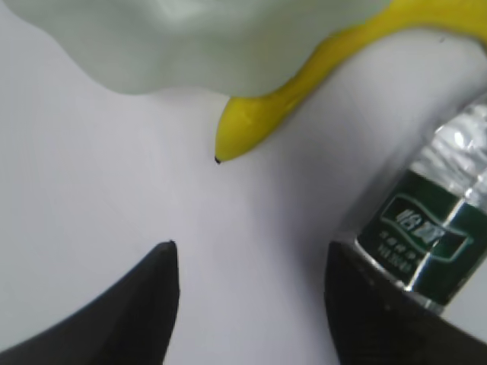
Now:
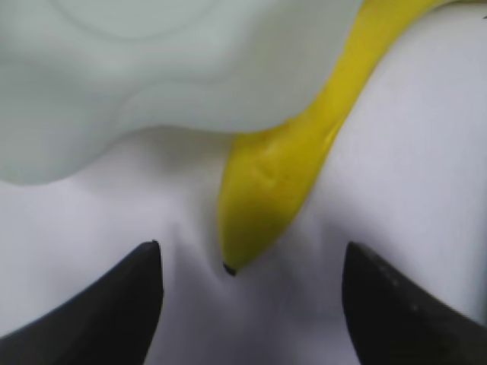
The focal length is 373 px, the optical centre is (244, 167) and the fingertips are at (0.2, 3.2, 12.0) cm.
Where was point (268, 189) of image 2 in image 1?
[248, 125]
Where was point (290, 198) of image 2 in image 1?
[259, 132]
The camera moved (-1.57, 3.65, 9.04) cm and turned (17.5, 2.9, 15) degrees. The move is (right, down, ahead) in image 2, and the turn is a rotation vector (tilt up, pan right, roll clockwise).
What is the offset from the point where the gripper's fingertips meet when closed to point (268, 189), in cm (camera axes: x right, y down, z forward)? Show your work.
Match in image 1: (248, 125)
Lens distortion: small
Corrected for the turn = (248, 125) rotated by (-17.5, -2.9, -15) degrees = (233, 242)
Disparity in y = 242 - 189 = 53 px
Pixels from centre = 242 - 167 = 75 px
Depth = (focal length * move down - pixels from centre * move ahead) / disparity = (373 * 3.65 - 75 * 9.04) / 53 = (1361.45 - 678) / 53 = 683.45 / 53 = 12.9 cm
Right of the camera = (x - centre x) * depth / focal length = (268 - 244) * 12.9 / 373 = 0.8 cm
Down from the camera = (y - centre y) * depth / focal length = (189 - 167) * 12.9 / 373 = 0.8 cm
Offset = (right, down, depth) - fingertips = (0.8, 0.8, 12.9) - (0.2, 3.2, 12.0) = (0.6, -2.4, 0.9) cm
Between the fingers? no
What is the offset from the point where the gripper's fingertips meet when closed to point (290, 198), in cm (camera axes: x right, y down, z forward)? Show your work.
Match in image 1: (259, 132)
Lens distortion: small
Corrected for the turn = (259, 132) rotated by (-17.5, -2.9, -15) degrees = (246, 246)
Disparity in y = 246 - 198 = 48 px
Pixels from centre = 246 - 167 = 79 px
Depth = (focal length * move down - pixels from centre * move ahead) / disparity = (373 * 3.65 - 79 * 9.04) / 48 = (1361.45 - 714.16) / 48 = 647.29 / 48 = 13.5 cm
Right of the camera = (x - centre x) * depth / focal length = (290 - 244) * 13.5 / 373 = 1.7 cm
Down from the camera = (y - centre y) * depth / focal length = (198 - 167) * 13.5 / 373 = 1.1 cm
Offset = (right, down, depth) - fingertips = (1.7, 1.1, 13.5) - (0.2, 3.2, 12.0) = (1.5, -2.1, 1.5) cm
Between the fingers? no
